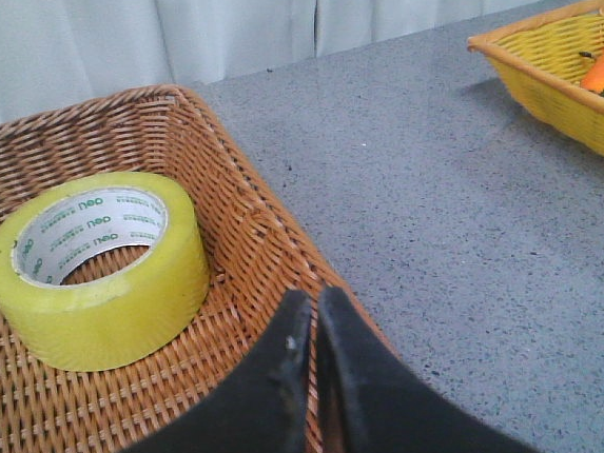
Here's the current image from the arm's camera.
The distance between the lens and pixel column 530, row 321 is 30.1 cm.
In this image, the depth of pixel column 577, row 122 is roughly 38.1 cm.
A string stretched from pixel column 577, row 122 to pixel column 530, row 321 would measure 17.0 cm.
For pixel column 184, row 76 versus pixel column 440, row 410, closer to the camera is pixel column 440, row 410.
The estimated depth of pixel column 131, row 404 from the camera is 26.6 cm.
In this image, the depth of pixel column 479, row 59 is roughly 56.0 cm.
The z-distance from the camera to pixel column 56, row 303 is 25.1 cm.
